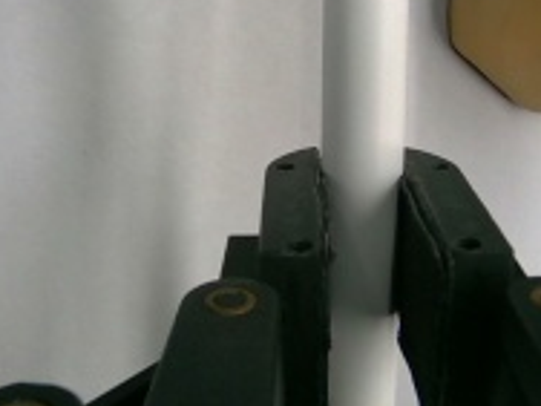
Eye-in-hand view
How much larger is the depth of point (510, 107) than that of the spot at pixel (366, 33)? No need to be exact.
15 cm
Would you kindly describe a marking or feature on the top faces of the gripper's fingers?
The top faces of the fingers have small round holes in them.
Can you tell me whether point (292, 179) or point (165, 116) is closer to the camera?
point (292, 179)
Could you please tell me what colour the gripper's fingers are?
The gripper's fingers are black.
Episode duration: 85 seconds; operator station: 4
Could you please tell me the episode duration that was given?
The episode duration given is 85 seconds.
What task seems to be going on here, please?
The gripper seems to be grasping, or about to grasp, an upright cylindrical object between its fingers.
